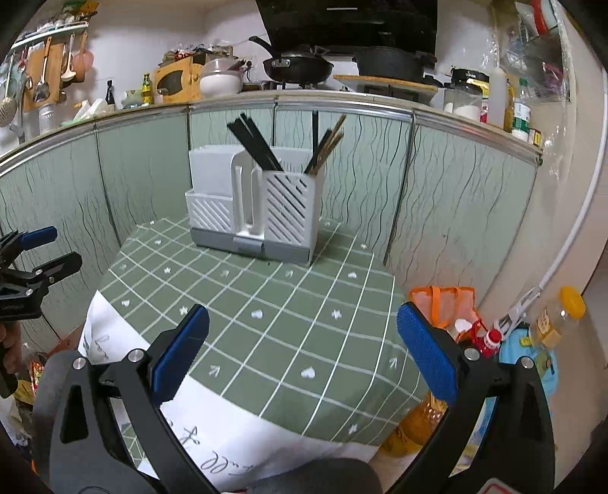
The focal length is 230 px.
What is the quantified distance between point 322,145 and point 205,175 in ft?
0.744

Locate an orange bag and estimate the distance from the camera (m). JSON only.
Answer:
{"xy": [444, 304], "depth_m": 0.601}

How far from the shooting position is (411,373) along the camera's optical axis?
26.4cm

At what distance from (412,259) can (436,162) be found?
33.3 cm

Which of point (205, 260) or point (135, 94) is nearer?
point (205, 260)

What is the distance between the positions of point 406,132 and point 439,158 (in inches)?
4.76

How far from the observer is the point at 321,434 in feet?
0.619

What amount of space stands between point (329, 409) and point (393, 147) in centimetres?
65.7

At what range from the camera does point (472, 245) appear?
0.611m

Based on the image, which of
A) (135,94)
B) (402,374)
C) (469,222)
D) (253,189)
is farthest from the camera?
(135,94)

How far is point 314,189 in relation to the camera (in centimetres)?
32.9

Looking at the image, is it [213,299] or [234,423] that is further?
[213,299]

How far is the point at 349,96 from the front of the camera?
59.0cm

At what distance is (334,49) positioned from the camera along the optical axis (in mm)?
926

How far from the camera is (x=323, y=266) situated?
41.3 centimetres

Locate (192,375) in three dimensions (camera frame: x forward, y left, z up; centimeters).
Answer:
(21.9, 12.7, -15.3)

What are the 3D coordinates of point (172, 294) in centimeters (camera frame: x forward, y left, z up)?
(32.2, 20.3, -8.0)

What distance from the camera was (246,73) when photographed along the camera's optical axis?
1.201 m
